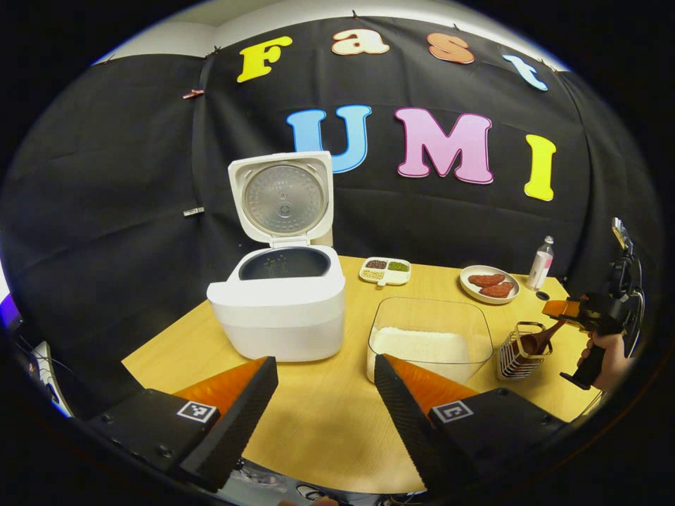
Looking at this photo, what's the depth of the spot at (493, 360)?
33.3cm
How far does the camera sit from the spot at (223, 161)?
86.2cm
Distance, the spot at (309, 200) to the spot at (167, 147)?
81.7cm
